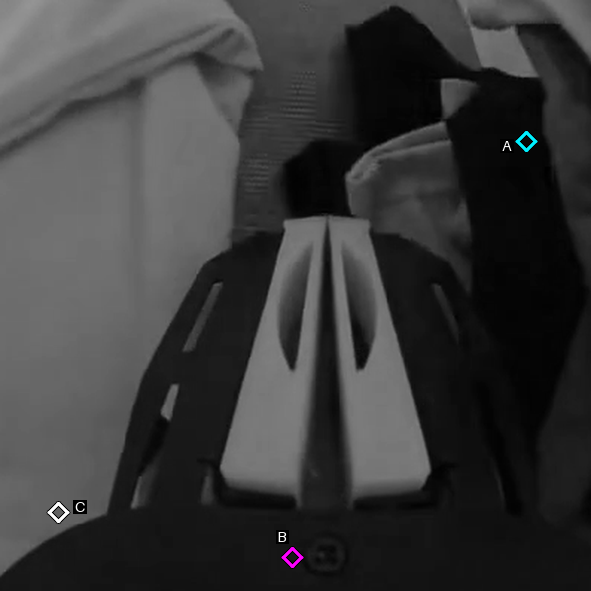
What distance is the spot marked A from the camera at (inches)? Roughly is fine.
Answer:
5
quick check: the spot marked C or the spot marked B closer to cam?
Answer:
spot marked B
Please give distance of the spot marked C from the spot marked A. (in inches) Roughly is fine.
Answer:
8
